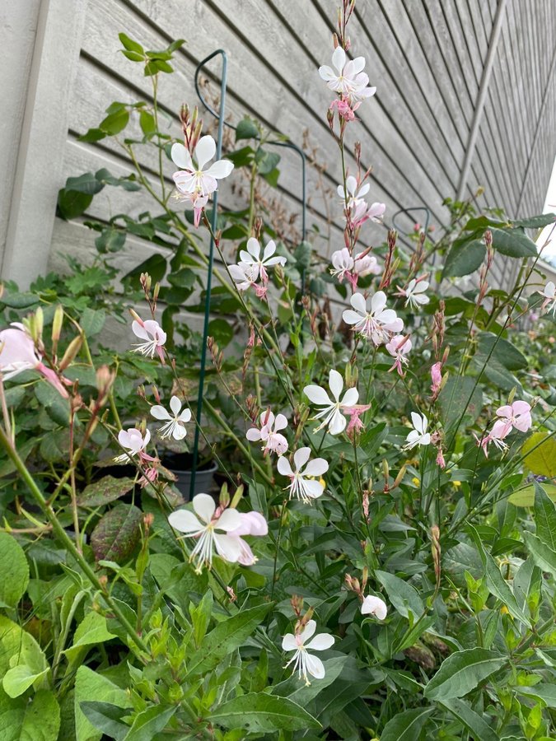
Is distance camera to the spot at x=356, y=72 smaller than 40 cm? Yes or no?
No
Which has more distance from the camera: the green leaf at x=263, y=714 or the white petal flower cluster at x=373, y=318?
My answer is the white petal flower cluster.
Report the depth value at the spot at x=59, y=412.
The camera is 60.5 cm from the spot at x=59, y=412.
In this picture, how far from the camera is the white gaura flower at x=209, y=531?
34.1 cm.
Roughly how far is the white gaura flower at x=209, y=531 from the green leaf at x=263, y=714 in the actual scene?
Best guess: 9.9 cm.
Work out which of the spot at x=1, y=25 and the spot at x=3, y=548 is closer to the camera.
I'd say the spot at x=3, y=548.
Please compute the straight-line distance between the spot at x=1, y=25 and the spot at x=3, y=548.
It's about 48.1 cm.
